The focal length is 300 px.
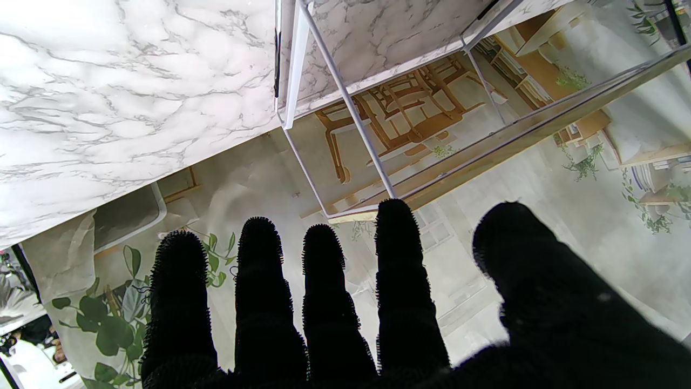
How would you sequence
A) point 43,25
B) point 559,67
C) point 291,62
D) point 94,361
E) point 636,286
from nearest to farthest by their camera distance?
point 43,25 → point 291,62 → point 94,361 → point 636,286 → point 559,67

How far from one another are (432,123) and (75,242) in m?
0.934

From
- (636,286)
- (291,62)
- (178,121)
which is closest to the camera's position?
(291,62)

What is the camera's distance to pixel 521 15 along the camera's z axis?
1.879 feet

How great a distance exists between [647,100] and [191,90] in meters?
1.394

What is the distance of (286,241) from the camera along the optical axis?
2.264ft

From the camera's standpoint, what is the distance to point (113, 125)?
0.275m

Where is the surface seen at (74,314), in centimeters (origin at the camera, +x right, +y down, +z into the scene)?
(-54.5, 24.2, 60.2)

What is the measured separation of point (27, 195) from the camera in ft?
1.039

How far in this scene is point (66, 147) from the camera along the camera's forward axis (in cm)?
27.0

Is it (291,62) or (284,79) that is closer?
(291,62)

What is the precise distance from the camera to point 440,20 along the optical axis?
40.8 centimetres

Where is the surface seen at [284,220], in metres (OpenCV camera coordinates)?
(-0.129, 0.055, 0.705)

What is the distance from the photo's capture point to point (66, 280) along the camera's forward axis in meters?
0.619

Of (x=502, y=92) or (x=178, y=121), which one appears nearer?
(x=178, y=121)

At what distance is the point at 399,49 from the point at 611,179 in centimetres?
88.4

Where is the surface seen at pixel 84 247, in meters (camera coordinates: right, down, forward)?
(-0.556, 0.109, 0.640)

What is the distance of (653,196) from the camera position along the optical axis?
0.906 m

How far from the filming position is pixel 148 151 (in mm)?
361

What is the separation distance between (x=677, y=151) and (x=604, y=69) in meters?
0.362

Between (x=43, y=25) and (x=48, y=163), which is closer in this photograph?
(x=43, y=25)

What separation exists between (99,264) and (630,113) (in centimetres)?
156.6

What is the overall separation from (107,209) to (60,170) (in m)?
0.437
